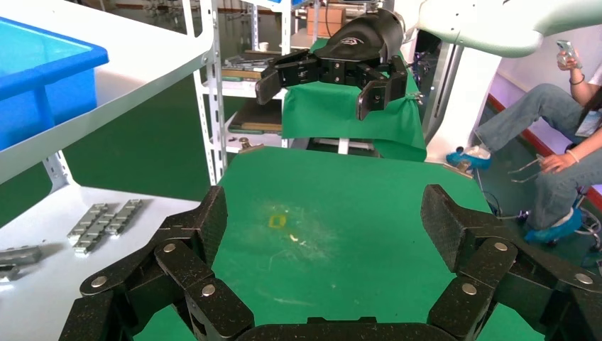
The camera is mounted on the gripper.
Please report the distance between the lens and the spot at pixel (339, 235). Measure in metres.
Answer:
0.580 metres
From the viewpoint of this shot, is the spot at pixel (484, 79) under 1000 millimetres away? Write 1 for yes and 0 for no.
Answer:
0
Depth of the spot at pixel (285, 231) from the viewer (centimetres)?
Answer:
57.9 centimetres
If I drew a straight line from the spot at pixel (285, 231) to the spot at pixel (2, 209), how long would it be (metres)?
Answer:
1.982 metres
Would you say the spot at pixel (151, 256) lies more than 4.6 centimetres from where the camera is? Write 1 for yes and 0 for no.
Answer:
1
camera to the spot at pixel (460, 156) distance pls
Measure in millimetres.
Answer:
1882 millimetres
